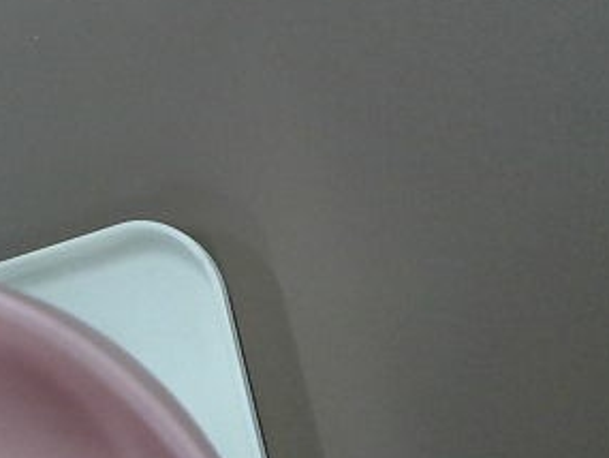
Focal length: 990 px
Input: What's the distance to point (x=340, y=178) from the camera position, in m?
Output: approx. 0.351 m
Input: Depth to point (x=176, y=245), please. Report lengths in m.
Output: approx. 0.364 m
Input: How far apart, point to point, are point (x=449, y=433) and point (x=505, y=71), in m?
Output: approx. 0.120 m
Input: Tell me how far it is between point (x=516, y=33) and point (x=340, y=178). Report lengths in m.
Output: approx. 0.076 m
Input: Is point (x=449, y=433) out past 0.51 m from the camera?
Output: no
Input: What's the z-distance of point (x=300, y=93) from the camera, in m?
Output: approx. 0.356 m
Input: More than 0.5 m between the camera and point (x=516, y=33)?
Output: no
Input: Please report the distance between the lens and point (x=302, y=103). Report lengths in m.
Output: approx. 0.355 m
